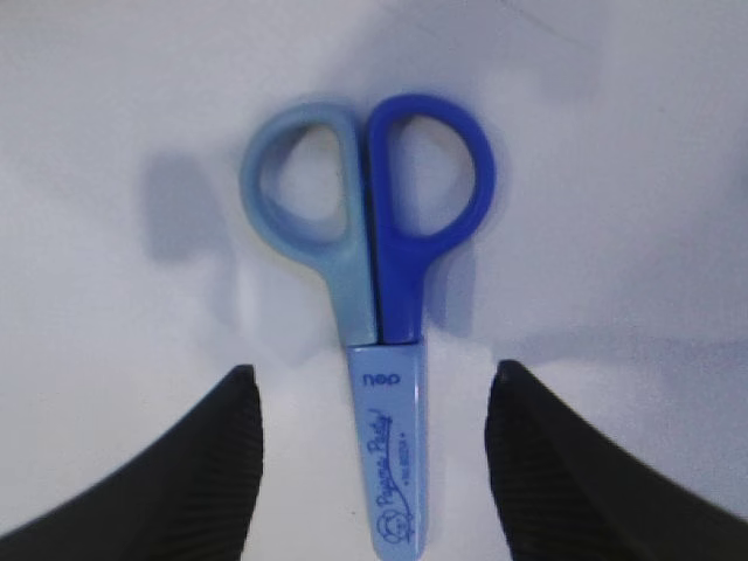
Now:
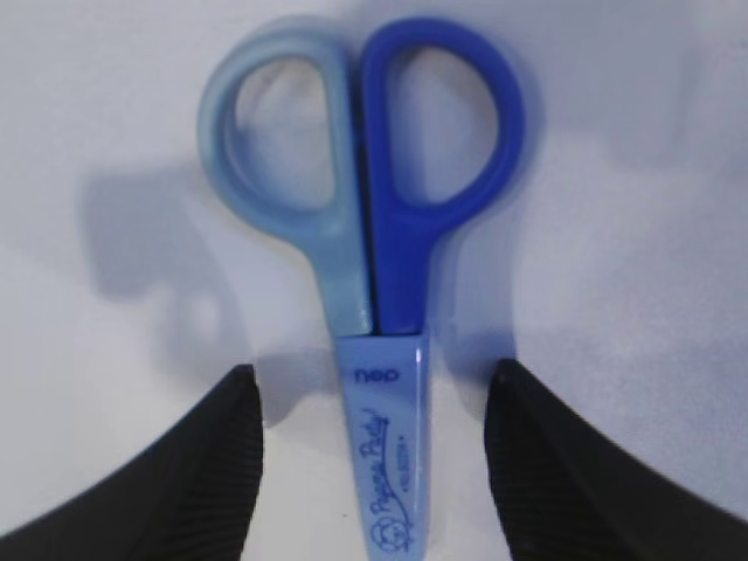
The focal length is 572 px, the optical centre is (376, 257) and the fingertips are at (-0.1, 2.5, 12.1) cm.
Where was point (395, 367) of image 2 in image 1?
[396, 372]
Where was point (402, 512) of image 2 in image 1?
[404, 505]
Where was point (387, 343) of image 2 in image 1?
[390, 351]
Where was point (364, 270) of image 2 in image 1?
[370, 290]
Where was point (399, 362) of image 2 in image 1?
[400, 368]
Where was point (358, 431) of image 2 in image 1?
[365, 429]
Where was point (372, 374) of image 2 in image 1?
[377, 378]
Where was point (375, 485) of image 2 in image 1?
[380, 479]
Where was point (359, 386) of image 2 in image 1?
[366, 389]
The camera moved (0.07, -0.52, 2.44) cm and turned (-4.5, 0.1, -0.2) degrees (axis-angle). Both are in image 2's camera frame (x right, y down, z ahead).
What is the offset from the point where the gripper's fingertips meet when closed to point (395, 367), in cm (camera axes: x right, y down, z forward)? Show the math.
Same point in image 1: (396, 372)
Lens distortion: small
Without the rotation = (396, 372) rotated by (4.5, -0.1, 0.2) degrees = (394, 326)
Disparity in y = 326 − 367 = -41 px
Pixels from centre = 326 − 257 = 69 px
Depth = (focal length × move down − pixels from centre × move ahead) / disparity = (572 × (-0.52) − 69 × 2.44) / (-41) = (-297.44 − 168.36) / (-41) = -465.8 / (-41) = 11.4 cm
Right of the camera = (x − centre x) × depth / focal length = (395 − 376) × 11.4 / 572 = 0.4 cm
Down from the camera = (y − centre y) × depth / focal length = (367 − 257) × 11.4 / 572 = 2.2 cm
Offset = (right, down, depth) − fingertips = (0.4, 2.2, 11.4) − (-0.1, 2.5, 12.1) = (0.5, -0.3, -0.7) cm
Between the fingers? yes
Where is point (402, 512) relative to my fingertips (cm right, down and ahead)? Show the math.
Same point in image 1: (404, 505)
Lens distortion: small
Without the rotation = (404, 505) rotated by (4.5, -0.1, 0.2) degrees = (401, 453)
Disparity in y = 453 − 512 = -59 px
Pixels from centre = 453 − 257 = 196 px
Depth = (focal length × move down − pixels from centre × move ahead) / disparity = (572 × (-0.52) − 196 × 2.44) / (-59) = (-297.44 − 478.24) / (-59) = -775.68 / (-59) = 13.1 cm
Right of the camera = (x − centre x) × depth / focal length = (402 − 376) × 13.1 / 572 = 0.6 cm
Down from the camera = (y − centre y) × depth / focal length = (512 − 257) × 13.1 / 572 = 5.8 cm
Offset = (right, down, depth) − fingertips = (0.6, 5.8, 13.1) − (-0.1, 2.5, 12.1) = (0.7, 3.3, 1.0) cm
Between the fingers? no
